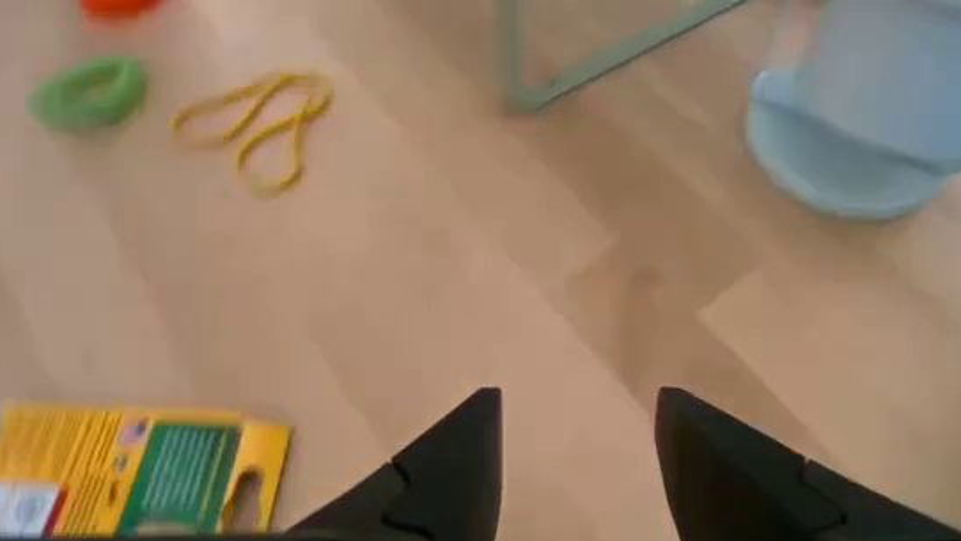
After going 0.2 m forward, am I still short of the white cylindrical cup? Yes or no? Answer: No
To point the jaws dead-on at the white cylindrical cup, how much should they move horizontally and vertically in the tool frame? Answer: Right: 0.138 m; up: 0.060 m
